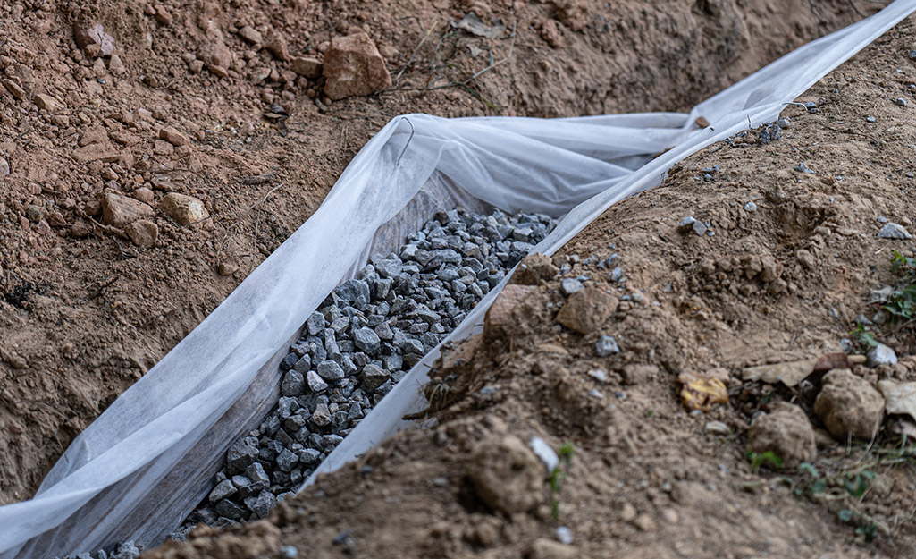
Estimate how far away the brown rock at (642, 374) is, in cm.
206.8
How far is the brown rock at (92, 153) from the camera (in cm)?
298.0
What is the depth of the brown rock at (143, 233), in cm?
280.9
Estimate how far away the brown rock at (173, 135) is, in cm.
313.3
